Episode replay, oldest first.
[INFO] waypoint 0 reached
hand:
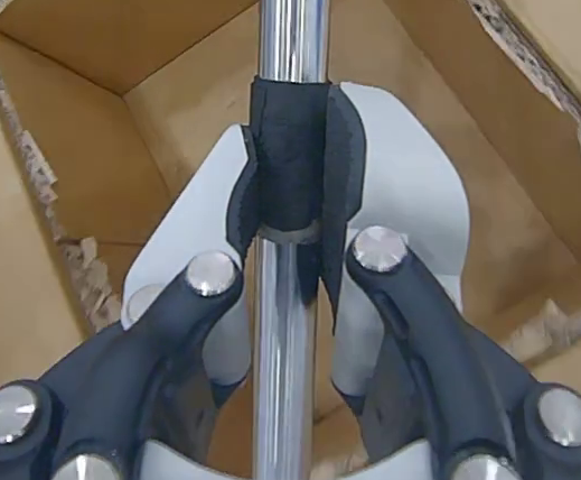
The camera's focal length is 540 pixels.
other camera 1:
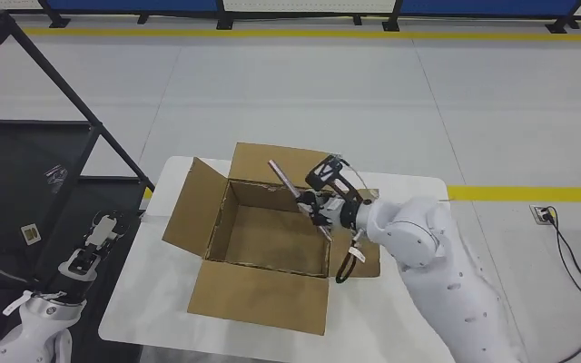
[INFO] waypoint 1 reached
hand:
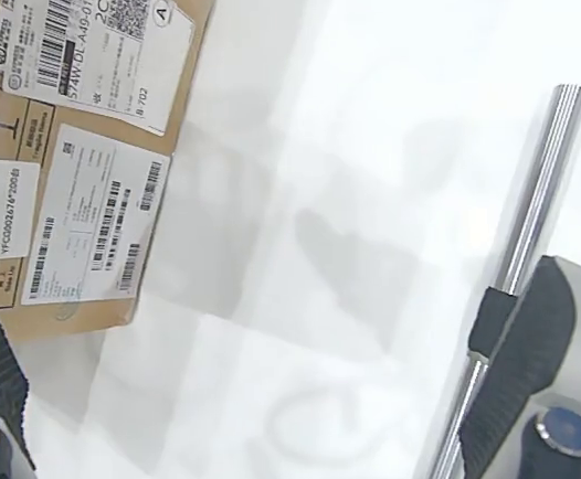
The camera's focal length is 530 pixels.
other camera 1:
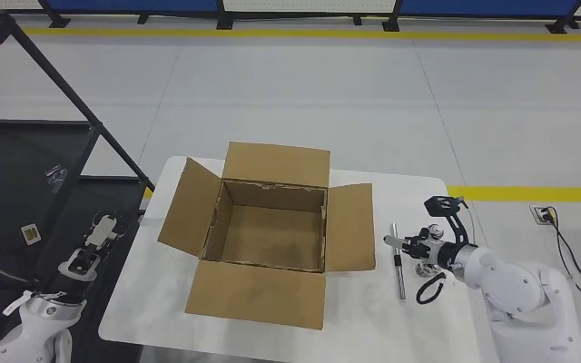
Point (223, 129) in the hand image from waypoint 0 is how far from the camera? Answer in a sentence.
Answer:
Point (223, 129) in the hand image from waypoint 0 sits about 41.1 centimeters away.
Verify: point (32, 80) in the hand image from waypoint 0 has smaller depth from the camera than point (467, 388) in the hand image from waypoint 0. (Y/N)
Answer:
N
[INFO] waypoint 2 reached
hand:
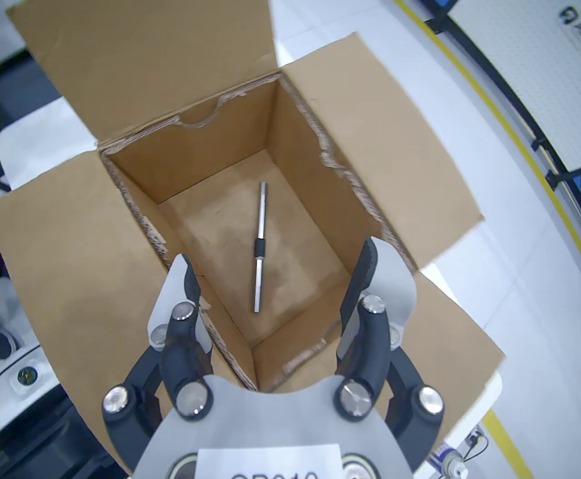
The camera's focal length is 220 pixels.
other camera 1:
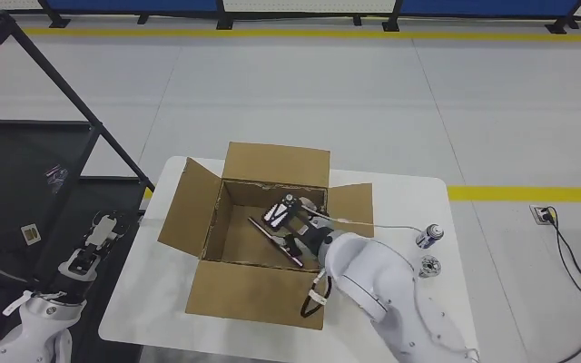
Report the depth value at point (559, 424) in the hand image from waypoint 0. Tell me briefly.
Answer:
Somewhere near 7.4 centimeters.
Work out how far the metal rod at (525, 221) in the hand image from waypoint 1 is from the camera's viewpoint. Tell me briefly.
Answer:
Around 27.3 centimeters.
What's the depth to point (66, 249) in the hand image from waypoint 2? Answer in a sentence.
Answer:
I'd say 19.7 centimeters.
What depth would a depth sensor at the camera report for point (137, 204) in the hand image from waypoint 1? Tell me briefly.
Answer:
Maybe 34.2 centimeters.
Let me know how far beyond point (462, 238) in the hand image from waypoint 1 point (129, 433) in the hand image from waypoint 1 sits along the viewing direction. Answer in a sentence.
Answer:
Point (129, 433) in the hand image from waypoint 1 is 9.1 centimeters farther back.
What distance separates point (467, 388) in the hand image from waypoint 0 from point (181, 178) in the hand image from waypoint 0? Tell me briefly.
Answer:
Roughly 36.4 centimeters.
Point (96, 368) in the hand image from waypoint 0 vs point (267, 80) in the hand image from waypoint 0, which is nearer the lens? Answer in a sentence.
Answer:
That's point (96, 368) in the hand image from waypoint 0.
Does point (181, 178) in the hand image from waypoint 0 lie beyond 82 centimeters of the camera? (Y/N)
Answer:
N
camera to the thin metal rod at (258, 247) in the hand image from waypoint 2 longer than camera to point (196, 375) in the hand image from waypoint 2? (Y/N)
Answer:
Y
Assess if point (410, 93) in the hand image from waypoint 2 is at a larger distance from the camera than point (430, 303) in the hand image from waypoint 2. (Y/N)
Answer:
Y
